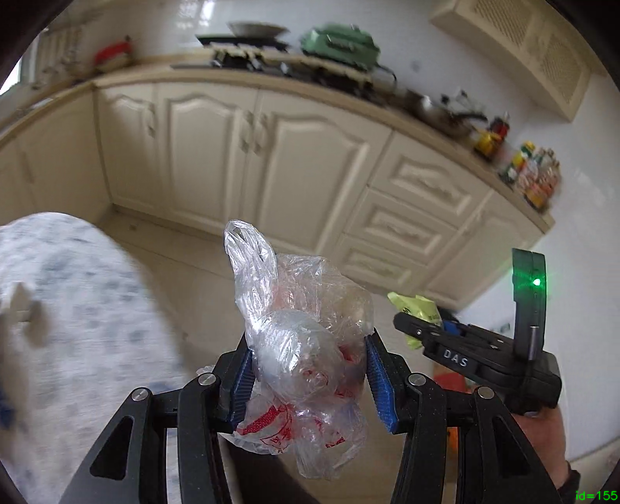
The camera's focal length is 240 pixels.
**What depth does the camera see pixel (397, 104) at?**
76.1 centimetres.

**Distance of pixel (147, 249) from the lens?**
95.9 centimetres.

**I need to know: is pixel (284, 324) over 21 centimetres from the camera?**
No.

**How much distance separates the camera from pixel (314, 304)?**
10.8 centimetres.

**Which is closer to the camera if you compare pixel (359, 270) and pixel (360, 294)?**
Pixel (360, 294).

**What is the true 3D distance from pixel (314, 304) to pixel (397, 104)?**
94.0 centimetres.

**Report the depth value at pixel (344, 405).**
9.3 centimetres.

